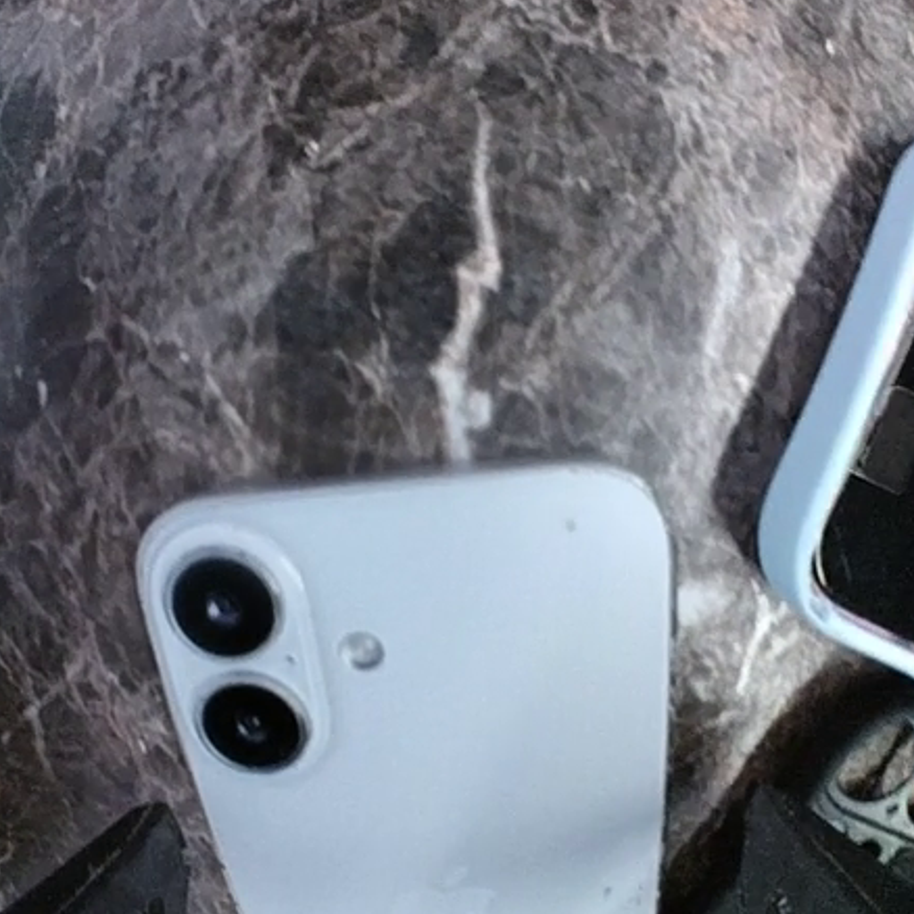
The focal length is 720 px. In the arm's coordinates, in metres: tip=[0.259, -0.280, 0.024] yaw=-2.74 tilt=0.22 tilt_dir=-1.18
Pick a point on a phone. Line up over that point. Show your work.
Phone: at (416, 666)
Spot straight below the gripper: (464, 833)
Gap right in the picture ≈ -0.006 m
Gap up in the picture ≈ 0.029 m
Picture right, in the arm's axes = (cos(yaw), sin(yaw)) = (cos(-2.74), sin(-2.74)) = (-0.920, -0.391)
Picture up, in the arm's axes = (-sin(yaw), cos(yaw)) = (0.391, -0.920)
Move = gap right · picture right + gap up · picture up = -0.006 · (-0.920, -0.391) + 0.029 · (0.391, -0.920) = (0.017, -0.024) m
Target = tip + move = (0.259, -0.280) + (0.017, -0.024) = (0.276, -0.304) m
Length of the move = √(0.017² + (-0.024)²) = 0.029 m
Lined up already (within 0.02 m)? 0.029 ≥ 0.02, so no
